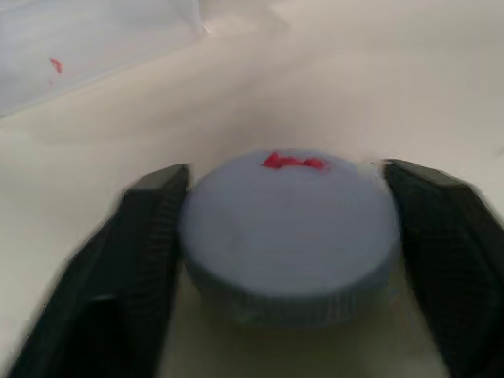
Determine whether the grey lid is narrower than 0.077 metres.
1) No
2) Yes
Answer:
2) Yes
